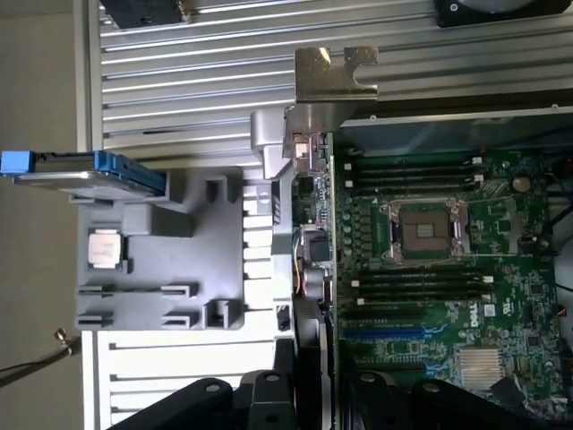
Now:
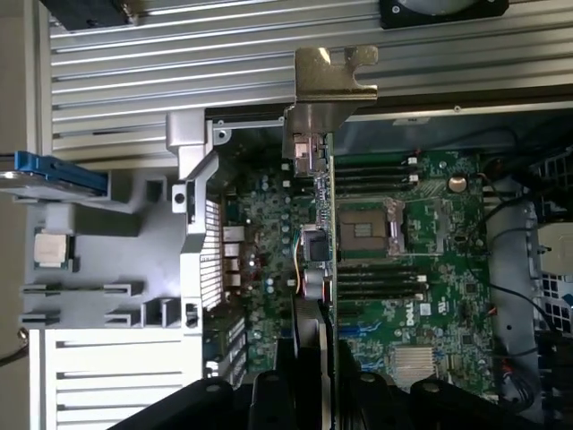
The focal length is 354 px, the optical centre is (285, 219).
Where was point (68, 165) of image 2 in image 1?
[135, 164]
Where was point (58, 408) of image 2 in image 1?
[112, 411]
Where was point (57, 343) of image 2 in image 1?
[110, 345]
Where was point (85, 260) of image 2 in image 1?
[139, 261]
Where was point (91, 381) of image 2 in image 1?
[145, 383]
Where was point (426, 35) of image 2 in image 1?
[484, 33]
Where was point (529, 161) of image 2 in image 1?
out of view
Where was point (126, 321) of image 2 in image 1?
[185, 323]
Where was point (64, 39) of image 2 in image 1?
[114, 38]
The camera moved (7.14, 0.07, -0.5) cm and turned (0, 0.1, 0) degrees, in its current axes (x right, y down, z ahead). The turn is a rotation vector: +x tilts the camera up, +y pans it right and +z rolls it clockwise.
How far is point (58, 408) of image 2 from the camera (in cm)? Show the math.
Same point in image 1: (112, 411)
Lens distortion: small
With the camera's turn undone = (112, 411) rotated by (0, -0.1, 0) degrees = (111, 411)
Parallax in x = 111 − 58 = 53 px
Pixels from centre = 111 − 285 = -174 px
Depth = (focal length × move right − pixels from centre × move ahead) / parallax = (354 × 7.14 − (-174) × (-0.5)) / 53 = (2527.56 − 87) / 53 = 2440.56 / 53 = 46.0 cm
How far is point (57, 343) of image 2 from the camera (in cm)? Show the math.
Same point in image 1: (110, 345)
Lens distortion: small
With the camera's turn undone = (110, 345) rotated by (0, -0.1, 0) degrees = (109, 345)
Parallax in x = 109 − 57 = 52 px
Pixels from centre = 109 − 285 = -176 px
Depth = (focal length × move right − pixels from centre × move ahead) / parallax = (354 × 7.14 − (-176) × (-0.5)) / 52 = (2527.56 − 88) / 52 = 2439.56 / 52 = 46.9 cm
